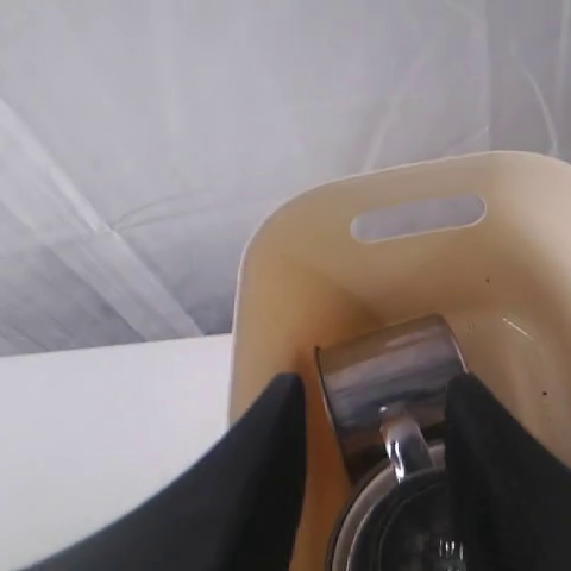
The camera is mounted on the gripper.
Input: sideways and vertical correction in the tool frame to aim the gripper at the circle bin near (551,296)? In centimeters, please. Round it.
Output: right 11, down 7
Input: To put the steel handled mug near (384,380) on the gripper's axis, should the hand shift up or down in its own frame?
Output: down
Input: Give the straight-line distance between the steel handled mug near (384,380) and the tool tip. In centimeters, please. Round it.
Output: 19
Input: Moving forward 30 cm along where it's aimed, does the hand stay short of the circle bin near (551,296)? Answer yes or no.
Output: No.
